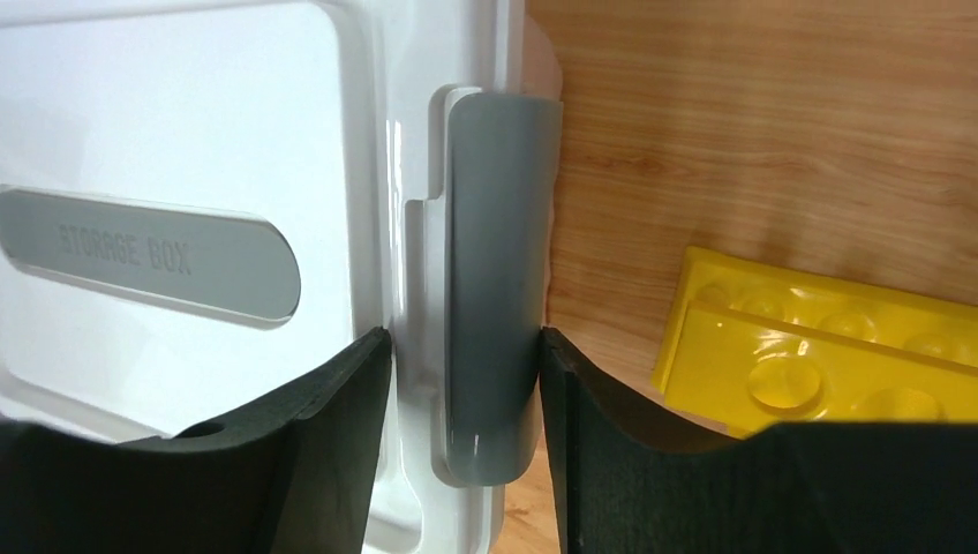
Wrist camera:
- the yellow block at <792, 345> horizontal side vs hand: right
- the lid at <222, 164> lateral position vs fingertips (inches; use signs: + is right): -3
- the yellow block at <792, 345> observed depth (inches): 6
